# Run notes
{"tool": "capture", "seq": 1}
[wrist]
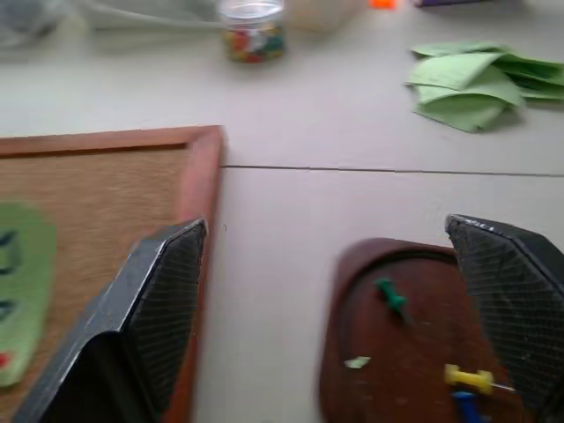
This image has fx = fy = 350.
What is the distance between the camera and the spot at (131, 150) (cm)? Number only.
21.6

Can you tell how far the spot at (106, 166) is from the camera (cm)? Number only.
20.8

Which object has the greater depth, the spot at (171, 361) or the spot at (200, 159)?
spot at (200, 159)

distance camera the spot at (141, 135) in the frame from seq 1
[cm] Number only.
22.1

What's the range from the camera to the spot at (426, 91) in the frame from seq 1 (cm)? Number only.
25.0

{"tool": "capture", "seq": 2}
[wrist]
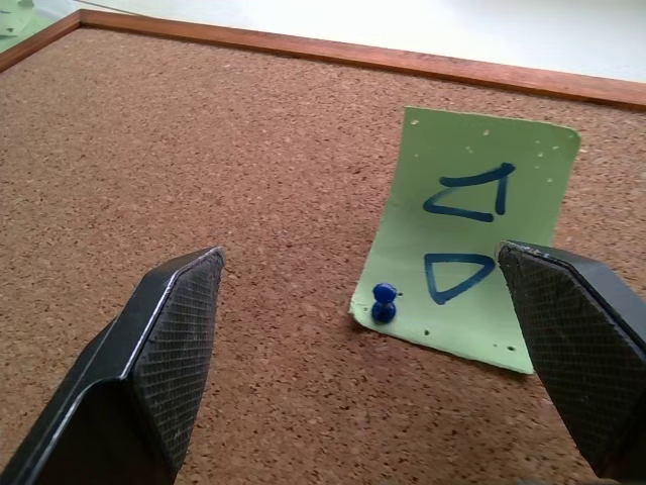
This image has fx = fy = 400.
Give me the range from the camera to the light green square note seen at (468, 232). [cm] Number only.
13.2

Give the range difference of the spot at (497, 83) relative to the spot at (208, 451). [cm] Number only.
8.3

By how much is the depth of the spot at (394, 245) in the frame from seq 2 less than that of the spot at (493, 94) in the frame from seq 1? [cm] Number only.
10.5

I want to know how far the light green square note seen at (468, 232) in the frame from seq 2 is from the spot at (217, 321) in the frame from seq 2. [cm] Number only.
8.6

